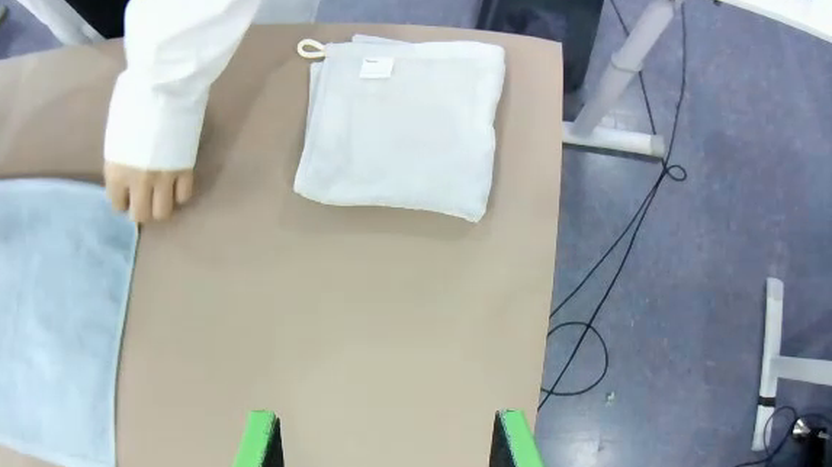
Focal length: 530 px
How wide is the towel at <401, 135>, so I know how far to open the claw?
17.7 cm.
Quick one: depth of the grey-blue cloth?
55.0 cm.
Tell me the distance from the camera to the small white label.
48.8 cm.
